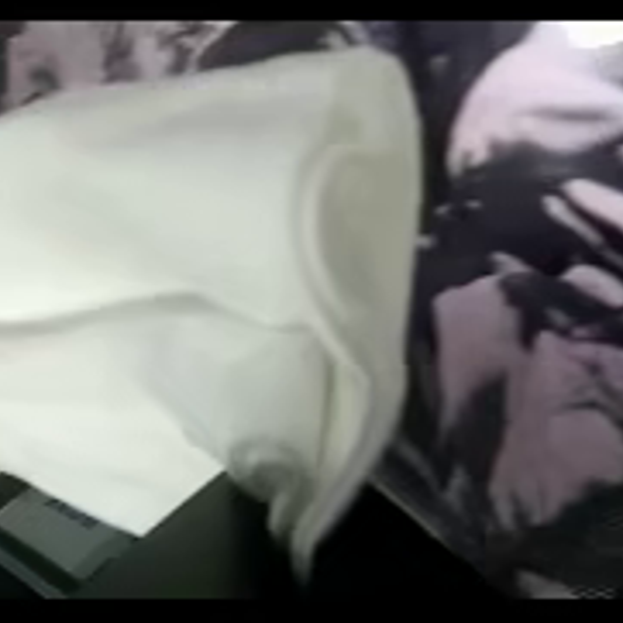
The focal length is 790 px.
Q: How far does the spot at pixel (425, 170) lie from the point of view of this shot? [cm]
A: 14.7 centimetres
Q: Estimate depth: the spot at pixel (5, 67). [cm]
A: 21.9 centimetres
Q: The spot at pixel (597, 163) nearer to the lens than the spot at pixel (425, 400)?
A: Yes
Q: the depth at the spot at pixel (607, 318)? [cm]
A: 14.0 centimetres
